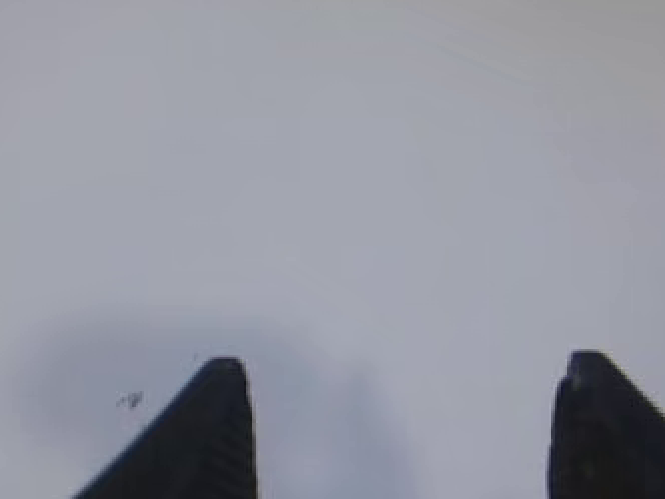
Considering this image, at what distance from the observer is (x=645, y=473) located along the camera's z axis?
88mm

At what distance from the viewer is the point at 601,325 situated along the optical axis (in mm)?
350

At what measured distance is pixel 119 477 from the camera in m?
0.093

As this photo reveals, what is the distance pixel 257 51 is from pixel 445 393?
158mm

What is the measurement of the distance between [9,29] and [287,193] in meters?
0.130

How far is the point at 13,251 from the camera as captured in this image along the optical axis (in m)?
0.351

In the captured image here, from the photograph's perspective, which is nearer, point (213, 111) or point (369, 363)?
point (369, 363)

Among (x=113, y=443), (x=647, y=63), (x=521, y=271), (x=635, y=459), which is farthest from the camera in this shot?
(x=647, y=63)

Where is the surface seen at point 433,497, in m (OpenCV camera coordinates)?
(0.033, 0.079, 0.320)

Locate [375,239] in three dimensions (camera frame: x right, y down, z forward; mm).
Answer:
(16, -4, 360)

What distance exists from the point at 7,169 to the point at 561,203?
0.673 feet

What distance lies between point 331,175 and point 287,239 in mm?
32

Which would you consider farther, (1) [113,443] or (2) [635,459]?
(1) [113,443]

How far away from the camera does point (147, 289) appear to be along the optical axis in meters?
0.347

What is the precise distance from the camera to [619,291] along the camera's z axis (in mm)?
356

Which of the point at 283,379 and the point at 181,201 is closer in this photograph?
the point at 283,379

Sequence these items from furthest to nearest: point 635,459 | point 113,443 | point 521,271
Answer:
point 521,271 > point 113,443 > point 635,459

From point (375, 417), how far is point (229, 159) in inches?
4.41

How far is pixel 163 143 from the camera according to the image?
1.225ft

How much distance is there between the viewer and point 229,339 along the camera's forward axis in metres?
0.340

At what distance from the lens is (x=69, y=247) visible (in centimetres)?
35.2

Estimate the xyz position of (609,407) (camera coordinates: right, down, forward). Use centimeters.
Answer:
(2.8, 1.6, 10.0)

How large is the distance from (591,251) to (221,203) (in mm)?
139
